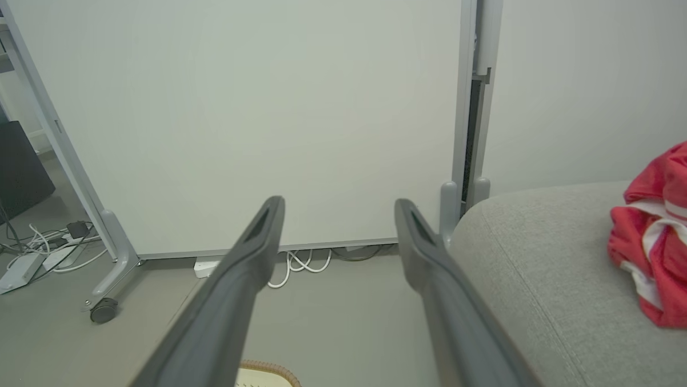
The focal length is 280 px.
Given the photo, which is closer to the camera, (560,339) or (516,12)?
(560,339)

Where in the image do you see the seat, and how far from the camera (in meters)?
(550, 285), 0.270 meters

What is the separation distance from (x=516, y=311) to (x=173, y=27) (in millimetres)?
756

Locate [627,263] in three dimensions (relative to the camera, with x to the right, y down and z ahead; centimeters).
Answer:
(24.9, 6.1, 23.5)

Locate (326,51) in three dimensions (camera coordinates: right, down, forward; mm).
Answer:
(-35, -294, 575)

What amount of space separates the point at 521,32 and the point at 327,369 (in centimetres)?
78.8

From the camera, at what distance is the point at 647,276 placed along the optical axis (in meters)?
0.219

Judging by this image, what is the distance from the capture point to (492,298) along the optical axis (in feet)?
1.045

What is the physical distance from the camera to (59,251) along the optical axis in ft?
3.372

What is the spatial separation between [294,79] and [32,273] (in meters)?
1.181

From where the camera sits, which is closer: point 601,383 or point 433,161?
point 601,383

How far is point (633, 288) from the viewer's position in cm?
23.4

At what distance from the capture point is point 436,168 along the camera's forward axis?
690 millimetres

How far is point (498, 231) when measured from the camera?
0.367 metres

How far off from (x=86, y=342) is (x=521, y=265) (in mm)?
971

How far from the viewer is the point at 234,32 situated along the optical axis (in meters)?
0.562

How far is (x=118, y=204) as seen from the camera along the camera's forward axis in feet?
2.516

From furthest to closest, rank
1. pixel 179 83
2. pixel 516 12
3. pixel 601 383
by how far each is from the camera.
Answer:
pixel 179 83
pixel 516 12
pixel 601 383
